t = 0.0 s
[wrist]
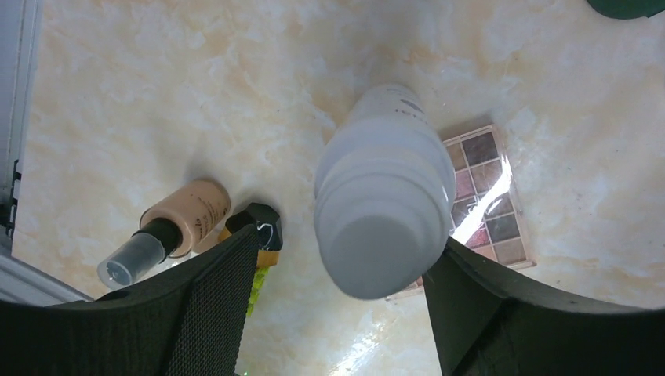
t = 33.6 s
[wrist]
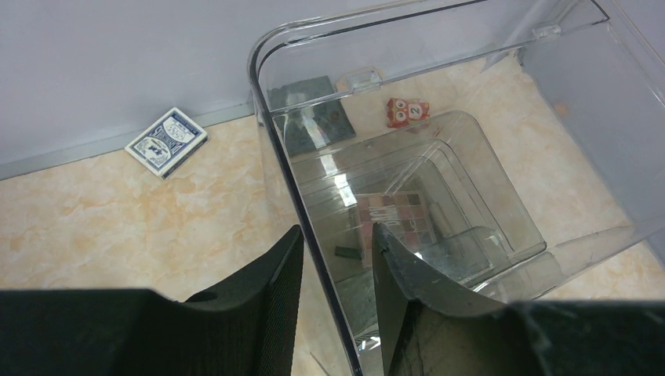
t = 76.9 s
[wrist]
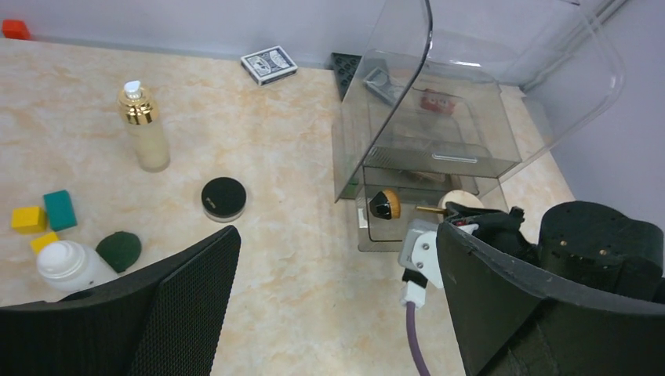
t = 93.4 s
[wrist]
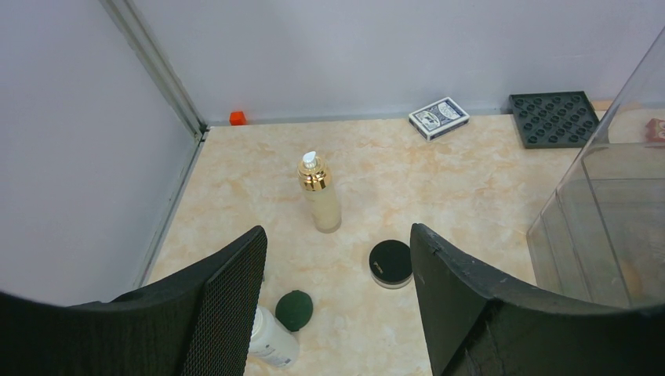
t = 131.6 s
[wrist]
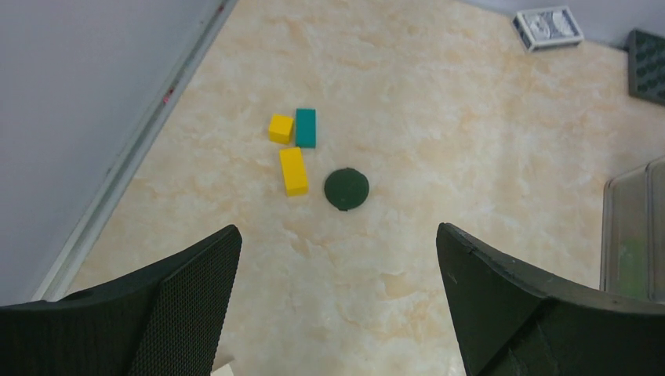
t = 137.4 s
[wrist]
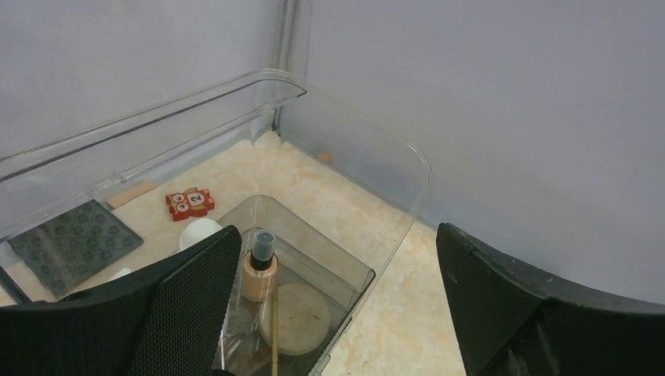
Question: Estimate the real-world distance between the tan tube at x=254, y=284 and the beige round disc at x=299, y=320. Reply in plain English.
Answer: Around 3.7in, point to point.

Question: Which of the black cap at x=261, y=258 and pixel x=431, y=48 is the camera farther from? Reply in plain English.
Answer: Pixel x=431, y=48 is more distant.

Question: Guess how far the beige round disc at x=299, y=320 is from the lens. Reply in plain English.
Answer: The depth is 16.2in.

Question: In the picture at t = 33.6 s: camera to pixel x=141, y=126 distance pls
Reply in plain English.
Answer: That's 19.2in.

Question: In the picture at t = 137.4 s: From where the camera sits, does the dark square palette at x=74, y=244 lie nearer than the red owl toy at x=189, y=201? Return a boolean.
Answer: True

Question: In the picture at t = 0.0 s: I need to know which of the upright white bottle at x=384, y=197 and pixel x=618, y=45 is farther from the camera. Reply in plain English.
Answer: Pixel x=618, y=45 is deeper.

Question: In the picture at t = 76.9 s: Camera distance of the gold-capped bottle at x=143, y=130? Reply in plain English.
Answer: Roughly 16.4in.

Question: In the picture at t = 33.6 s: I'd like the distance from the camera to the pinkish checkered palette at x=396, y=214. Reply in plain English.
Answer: The pinkish checkered palette at x=396, y=214 sits about 18.9in away.

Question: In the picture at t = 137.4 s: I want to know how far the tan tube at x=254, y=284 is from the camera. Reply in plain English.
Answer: 14.0in or so.

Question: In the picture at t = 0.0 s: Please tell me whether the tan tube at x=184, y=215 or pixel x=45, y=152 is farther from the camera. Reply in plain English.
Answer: I'd go with pixel x=45, y=152.

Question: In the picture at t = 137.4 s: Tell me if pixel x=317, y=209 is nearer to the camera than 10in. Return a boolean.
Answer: False

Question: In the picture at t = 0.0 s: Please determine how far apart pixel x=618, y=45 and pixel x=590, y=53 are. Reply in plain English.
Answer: Estimated: 0.5in.

